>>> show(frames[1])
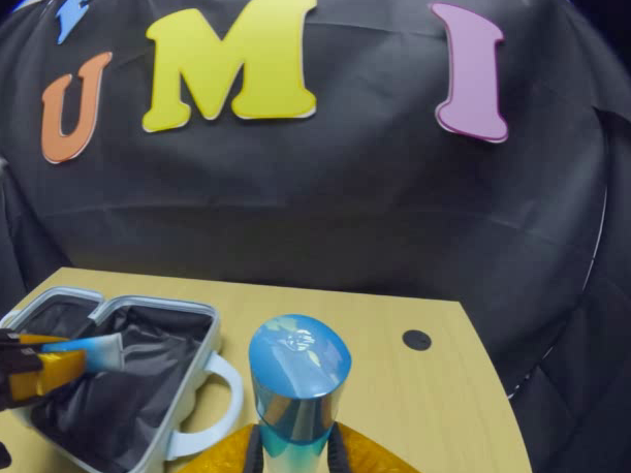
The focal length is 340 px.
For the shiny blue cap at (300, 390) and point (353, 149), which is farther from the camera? Point (353, 149).
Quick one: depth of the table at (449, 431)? 35.9 centimeters.
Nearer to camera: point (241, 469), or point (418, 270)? Point (241, 469).
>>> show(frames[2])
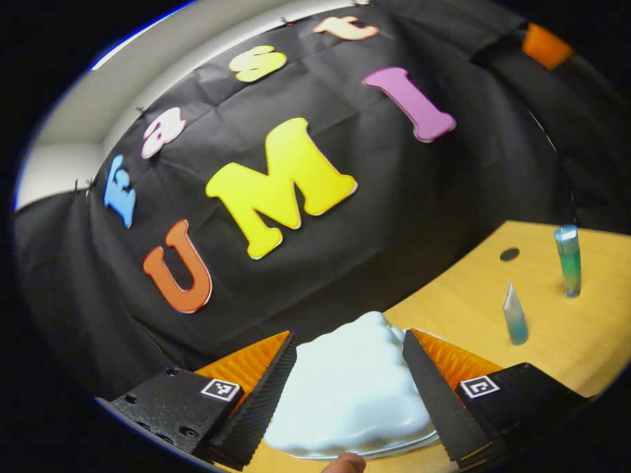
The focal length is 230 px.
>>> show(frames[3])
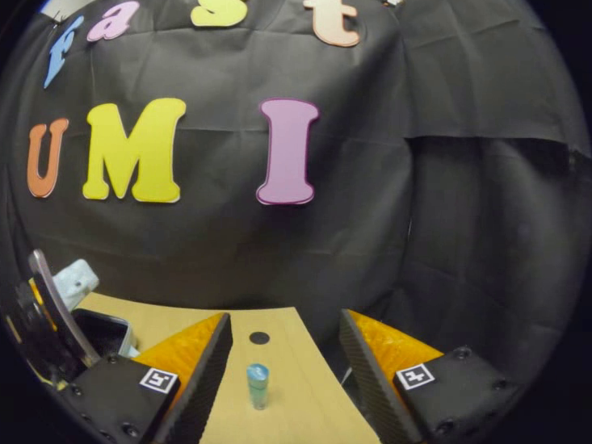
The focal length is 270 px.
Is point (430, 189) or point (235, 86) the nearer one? Point (235, 86).
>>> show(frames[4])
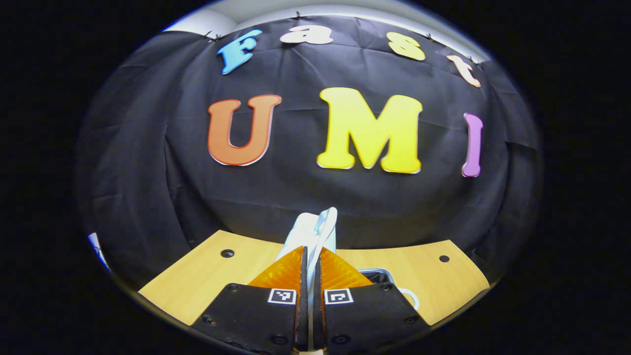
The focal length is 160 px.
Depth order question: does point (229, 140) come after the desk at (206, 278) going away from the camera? Yes.
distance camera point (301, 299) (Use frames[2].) 51.3 centimeters.
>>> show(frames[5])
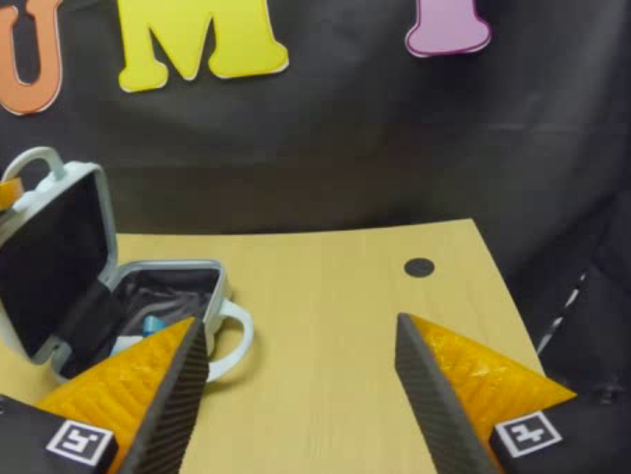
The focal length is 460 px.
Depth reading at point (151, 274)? 80.0 centimeters.
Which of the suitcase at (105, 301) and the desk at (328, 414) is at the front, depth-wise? The desk.
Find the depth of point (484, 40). 74.6 centimeters.
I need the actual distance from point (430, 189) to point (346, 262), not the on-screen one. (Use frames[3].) 41.6 centimeters.
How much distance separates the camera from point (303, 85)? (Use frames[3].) 74.3 centimeters.
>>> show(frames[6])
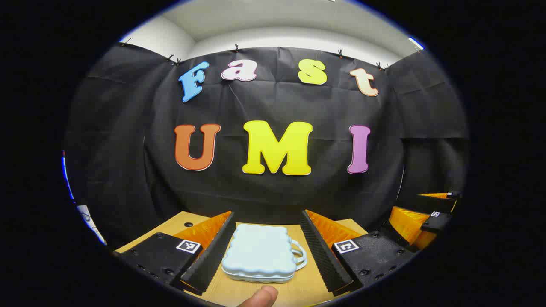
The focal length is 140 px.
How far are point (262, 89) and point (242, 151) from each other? 36.0 centimeters.
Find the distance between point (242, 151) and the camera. 60.2 centimeters.
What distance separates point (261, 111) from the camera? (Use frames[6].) 60.2 centimeters.
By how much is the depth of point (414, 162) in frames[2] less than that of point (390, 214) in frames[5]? 51.7 centimeters.
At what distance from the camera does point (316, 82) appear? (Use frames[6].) 60.5 centimeters.
